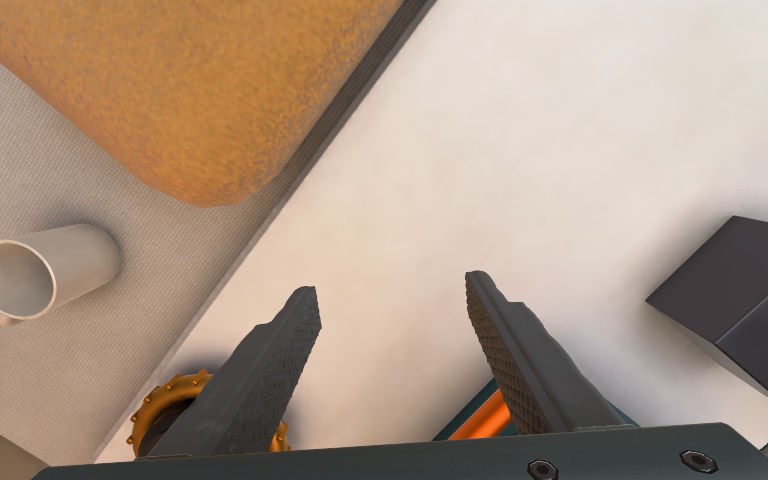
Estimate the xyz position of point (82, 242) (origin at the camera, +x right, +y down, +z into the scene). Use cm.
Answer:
(-30.4, 0.3, 39.6)

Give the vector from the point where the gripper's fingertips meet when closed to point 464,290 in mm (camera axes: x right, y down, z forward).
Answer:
(68, 14, 147)

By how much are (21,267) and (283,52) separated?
0.367m

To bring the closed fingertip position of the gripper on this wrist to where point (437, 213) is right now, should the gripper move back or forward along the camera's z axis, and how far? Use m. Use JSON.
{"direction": "forward", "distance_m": 0.132}

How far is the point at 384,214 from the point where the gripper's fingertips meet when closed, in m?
0.144

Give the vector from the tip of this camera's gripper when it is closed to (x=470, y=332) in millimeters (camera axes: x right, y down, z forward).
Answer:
(76, 54, 156)

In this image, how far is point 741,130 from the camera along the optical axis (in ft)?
1.030

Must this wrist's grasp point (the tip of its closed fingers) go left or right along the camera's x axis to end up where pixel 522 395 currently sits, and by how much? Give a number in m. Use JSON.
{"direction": "right", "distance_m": 0.034}

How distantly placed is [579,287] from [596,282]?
0.049ft

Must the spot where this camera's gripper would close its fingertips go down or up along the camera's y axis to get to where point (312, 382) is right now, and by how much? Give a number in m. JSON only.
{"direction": "down", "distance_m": 0.106}

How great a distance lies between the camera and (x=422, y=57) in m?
0.310

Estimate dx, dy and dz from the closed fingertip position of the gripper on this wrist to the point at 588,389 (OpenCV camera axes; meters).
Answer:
(0.047, 0.006, -0.108)

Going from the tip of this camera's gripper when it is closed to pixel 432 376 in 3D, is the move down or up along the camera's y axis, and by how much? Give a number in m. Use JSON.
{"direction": "down", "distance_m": 0.098}

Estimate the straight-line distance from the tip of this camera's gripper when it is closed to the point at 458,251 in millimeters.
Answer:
153

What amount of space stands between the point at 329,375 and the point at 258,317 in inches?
3.45

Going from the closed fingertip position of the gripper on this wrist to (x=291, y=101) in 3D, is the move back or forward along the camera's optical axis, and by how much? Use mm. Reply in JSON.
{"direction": "forward", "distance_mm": 63}

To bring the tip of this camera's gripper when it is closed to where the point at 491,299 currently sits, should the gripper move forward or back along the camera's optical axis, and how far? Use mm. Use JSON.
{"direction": "back", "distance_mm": 45}

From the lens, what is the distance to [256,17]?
236 millimetres

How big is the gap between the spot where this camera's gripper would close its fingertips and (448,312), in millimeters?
165

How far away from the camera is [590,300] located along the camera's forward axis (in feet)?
1.151
